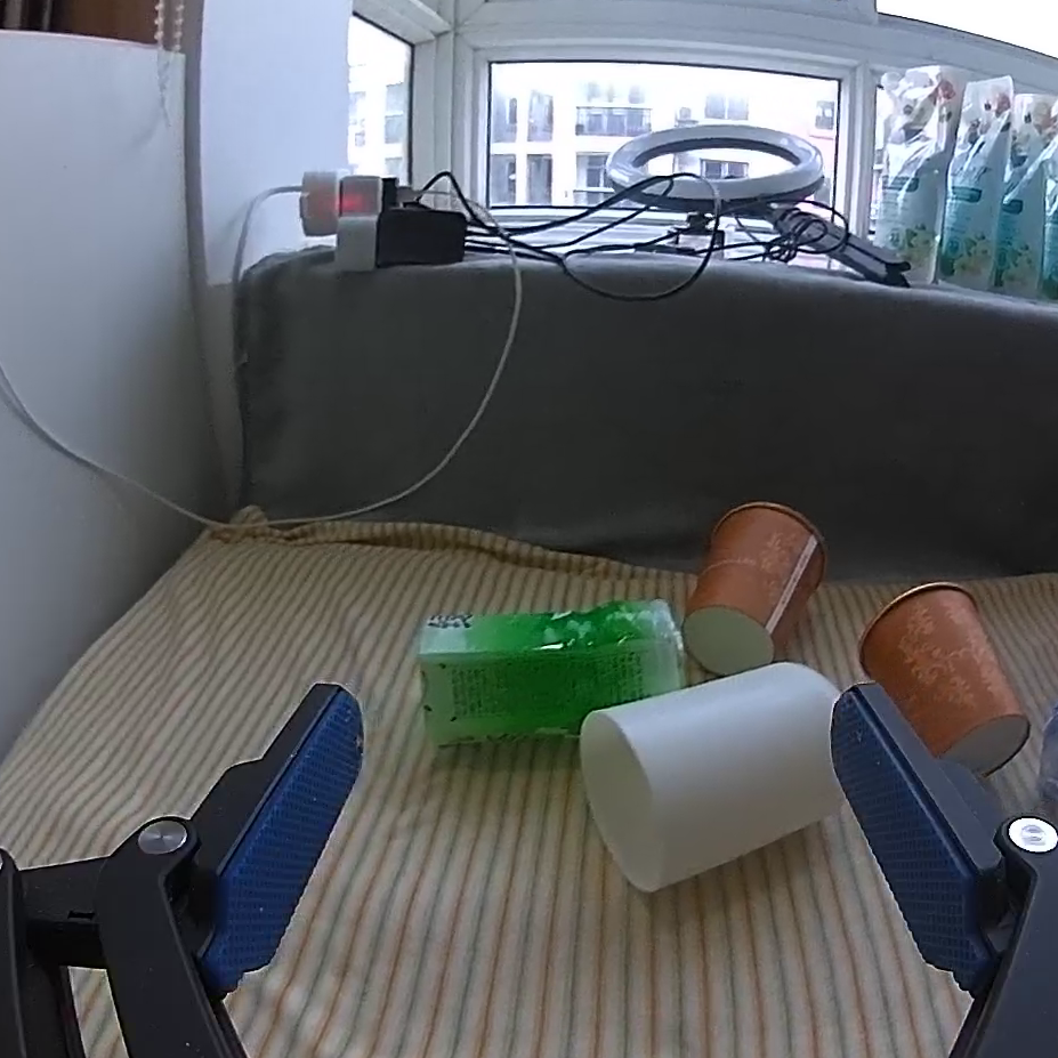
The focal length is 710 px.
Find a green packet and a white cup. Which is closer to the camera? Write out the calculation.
Green packet: pixel (548, 670), depth: about 29.8 cm
White cup: pixel (709, 777), depth: about 22.5 cm
Compare the depths: 22.5 < 29.8
Answer: white cup
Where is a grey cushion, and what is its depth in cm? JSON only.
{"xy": [725, 395], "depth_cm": 47.6}
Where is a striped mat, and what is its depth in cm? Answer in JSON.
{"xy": [495, 976], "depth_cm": 20.7}
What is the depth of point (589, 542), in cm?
50.8
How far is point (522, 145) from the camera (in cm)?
114.3
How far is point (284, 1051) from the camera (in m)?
0.165
